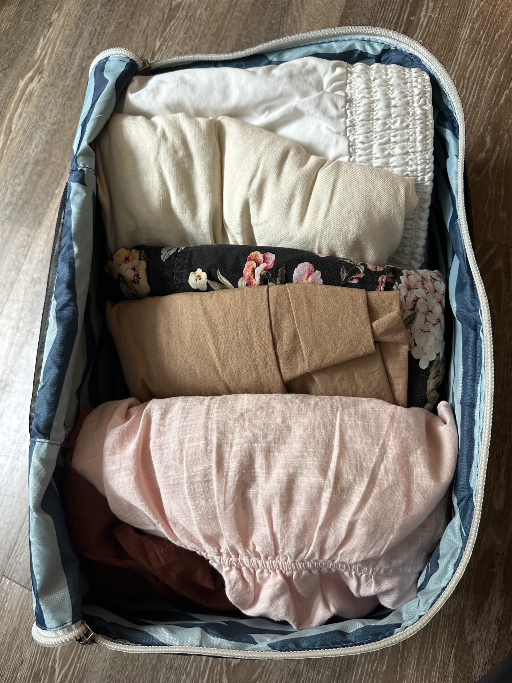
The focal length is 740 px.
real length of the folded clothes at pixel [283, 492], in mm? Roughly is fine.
224 mm.
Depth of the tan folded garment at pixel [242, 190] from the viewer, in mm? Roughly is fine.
474 mm.
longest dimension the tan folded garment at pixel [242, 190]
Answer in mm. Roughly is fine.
203 mm.
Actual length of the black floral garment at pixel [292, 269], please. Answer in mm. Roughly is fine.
214 mm.
